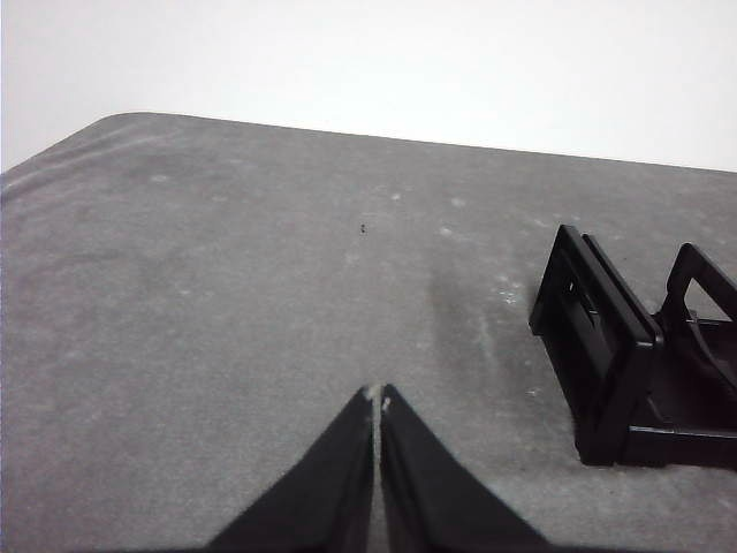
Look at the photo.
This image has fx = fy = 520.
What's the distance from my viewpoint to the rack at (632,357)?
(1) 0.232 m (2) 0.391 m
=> 1
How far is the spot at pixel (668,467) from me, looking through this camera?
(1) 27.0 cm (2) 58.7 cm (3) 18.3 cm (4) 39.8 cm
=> 1
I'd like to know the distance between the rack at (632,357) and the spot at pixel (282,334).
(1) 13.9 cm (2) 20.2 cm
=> 2
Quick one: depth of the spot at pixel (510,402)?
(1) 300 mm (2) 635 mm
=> 1
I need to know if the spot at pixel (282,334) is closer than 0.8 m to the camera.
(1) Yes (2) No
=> 1
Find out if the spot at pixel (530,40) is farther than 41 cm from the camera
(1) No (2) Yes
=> 2
